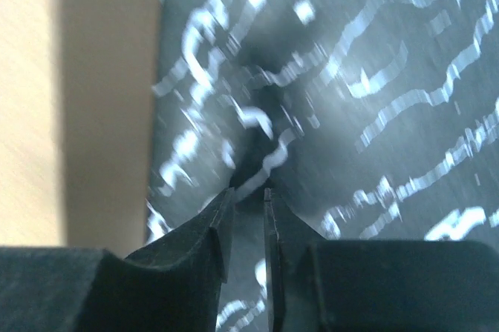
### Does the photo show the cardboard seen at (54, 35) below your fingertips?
No.

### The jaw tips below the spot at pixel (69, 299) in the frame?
No.

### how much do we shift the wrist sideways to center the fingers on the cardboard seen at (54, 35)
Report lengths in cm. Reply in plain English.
It comes to 8.0 cm to the left.

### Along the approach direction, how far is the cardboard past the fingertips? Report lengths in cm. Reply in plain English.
Looks like 4.5 cm.

